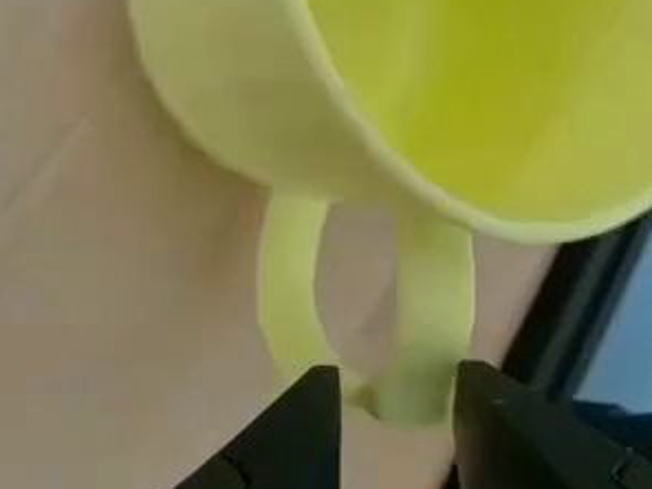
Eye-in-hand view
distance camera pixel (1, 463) 14.6 cm
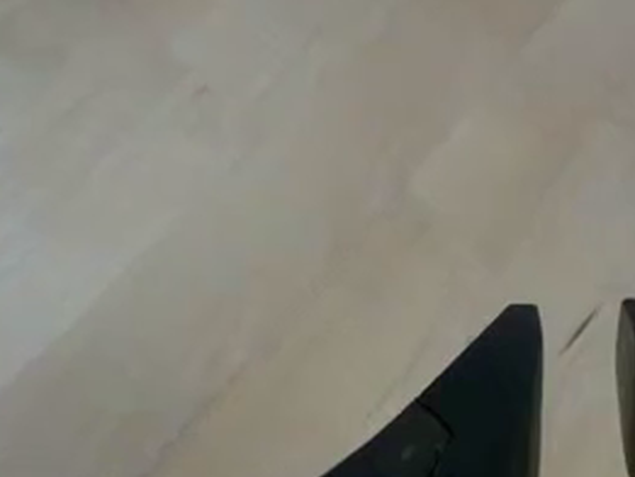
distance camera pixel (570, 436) 31.0 cm
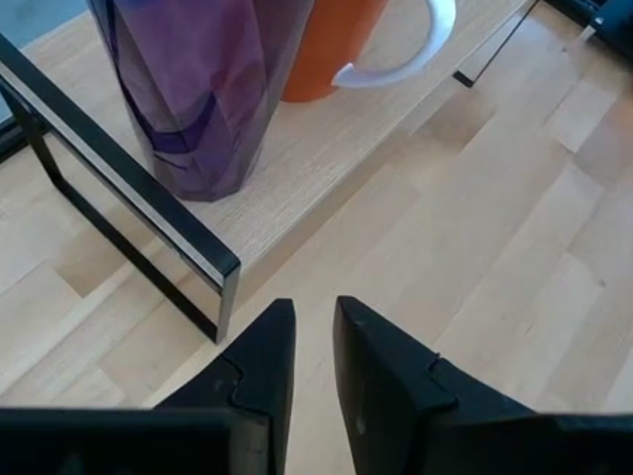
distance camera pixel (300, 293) 40.7 cm
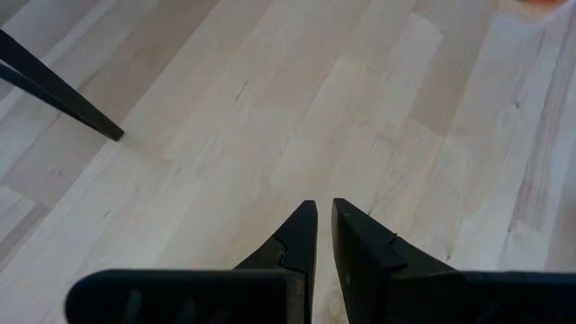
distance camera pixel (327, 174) 27.9 cm
